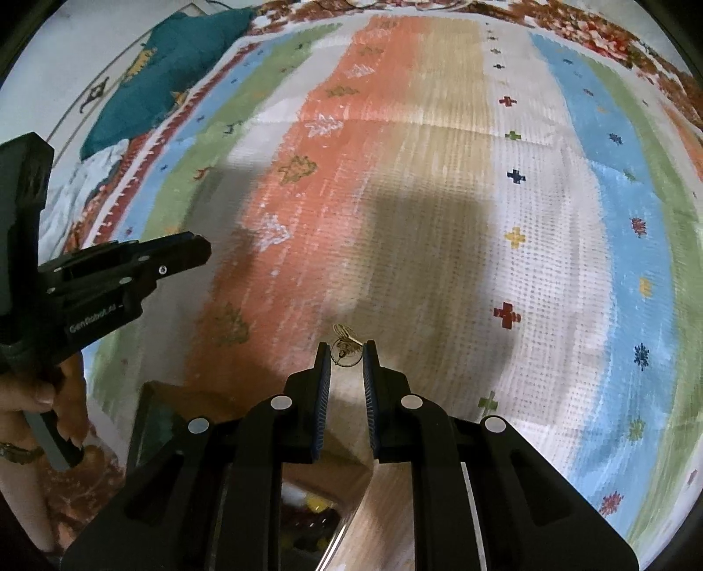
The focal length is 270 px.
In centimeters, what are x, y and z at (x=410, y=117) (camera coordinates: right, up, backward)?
(5.9, 16.7, -22.2)

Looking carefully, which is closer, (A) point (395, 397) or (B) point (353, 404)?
(A) point (395, 397)

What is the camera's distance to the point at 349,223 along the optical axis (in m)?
0.20

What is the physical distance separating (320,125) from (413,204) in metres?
0.15

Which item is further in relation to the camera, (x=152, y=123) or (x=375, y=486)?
(x=152, y=123)

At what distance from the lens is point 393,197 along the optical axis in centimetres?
19.6

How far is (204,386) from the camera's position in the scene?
18.6cm

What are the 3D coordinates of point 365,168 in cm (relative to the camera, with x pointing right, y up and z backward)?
(1.3, 10.1, -21.2)

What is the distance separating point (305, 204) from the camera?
0.21 meters

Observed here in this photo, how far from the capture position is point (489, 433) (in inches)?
2.44

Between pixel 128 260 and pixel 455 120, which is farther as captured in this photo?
pixel 455 120

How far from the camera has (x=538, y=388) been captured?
0.13 meters

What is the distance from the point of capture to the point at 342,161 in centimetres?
22.0

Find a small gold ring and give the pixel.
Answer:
(346, 349)

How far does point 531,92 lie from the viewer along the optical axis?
0.659 feet

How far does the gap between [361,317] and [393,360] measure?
0.113ft

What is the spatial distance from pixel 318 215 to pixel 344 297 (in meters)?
0.07

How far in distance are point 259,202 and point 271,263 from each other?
6.8 centimetres
